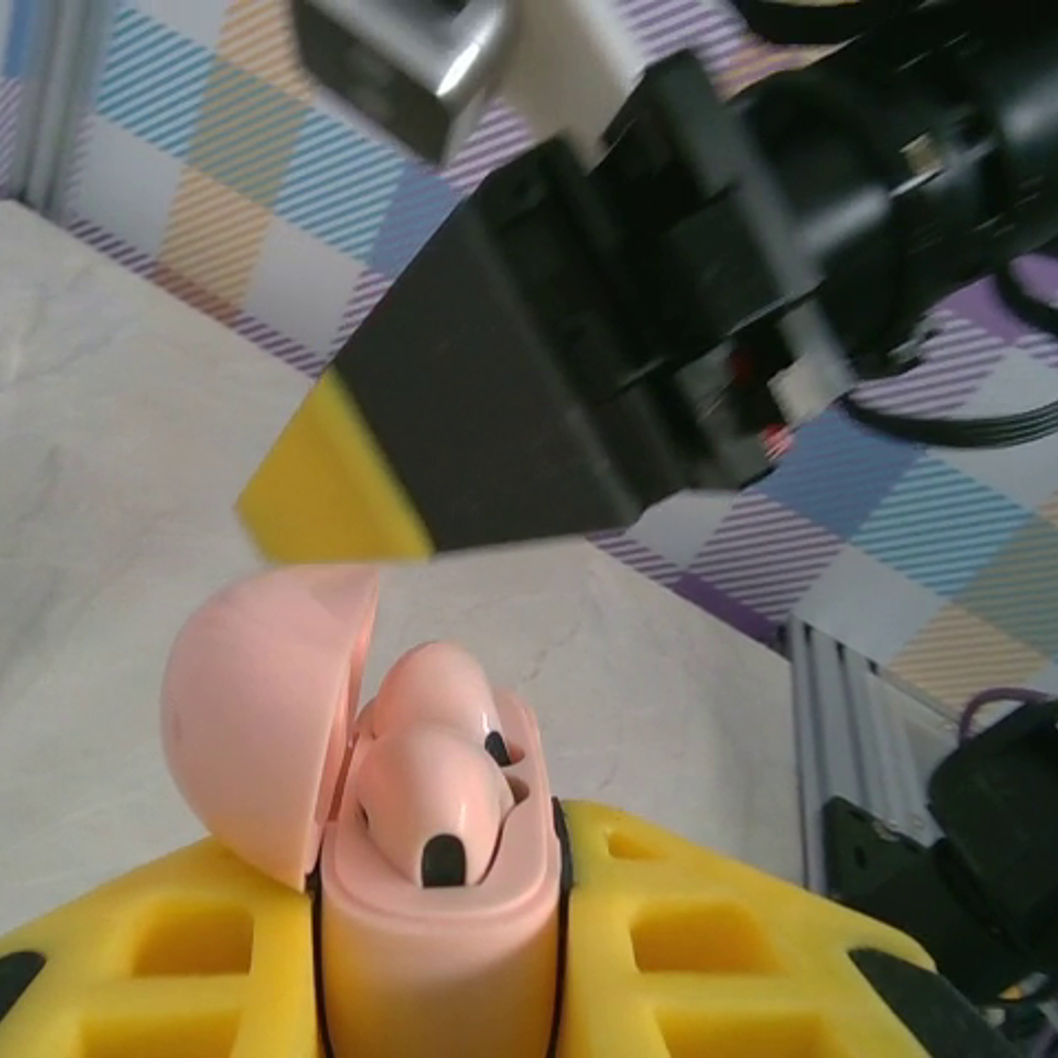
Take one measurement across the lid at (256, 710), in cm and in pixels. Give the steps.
Real size ~ 2.6 cm
Opposite edges: (229, 845), (287, 566)
Size in the image = sqrt((287 - 229)**2 + (845 - 566)**2) = 285 px
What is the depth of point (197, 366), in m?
0.605
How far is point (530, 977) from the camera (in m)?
0.065
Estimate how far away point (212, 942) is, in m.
0.069
